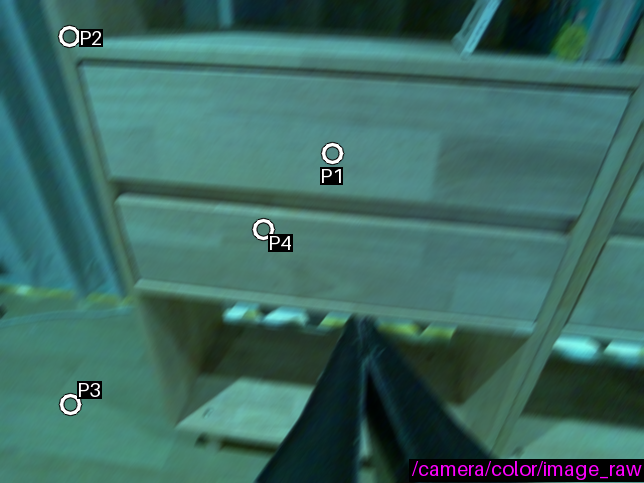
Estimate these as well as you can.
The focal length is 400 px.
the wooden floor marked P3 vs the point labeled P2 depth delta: 503 mm
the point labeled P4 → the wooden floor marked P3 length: 763 mm
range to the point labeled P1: 429 mm
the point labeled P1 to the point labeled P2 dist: 299 mm
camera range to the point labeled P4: 494 mm
